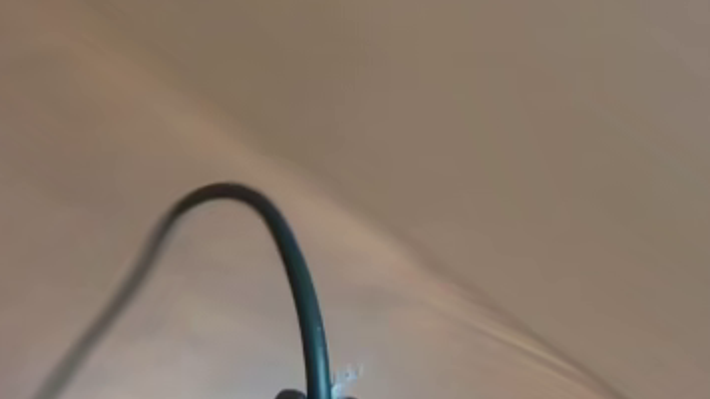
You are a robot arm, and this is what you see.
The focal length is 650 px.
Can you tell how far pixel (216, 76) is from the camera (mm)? The camera is 540 millimeters from pixel (216, 76).
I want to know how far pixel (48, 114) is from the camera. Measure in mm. Somewhere near 525 millimeters.
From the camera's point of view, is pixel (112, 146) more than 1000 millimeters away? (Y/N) N
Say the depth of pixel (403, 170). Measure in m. The camera is 0.551 meters from pixel (403, 170).
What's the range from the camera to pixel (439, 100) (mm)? Estimated at 486 millimeters.
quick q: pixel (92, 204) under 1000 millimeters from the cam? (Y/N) Y
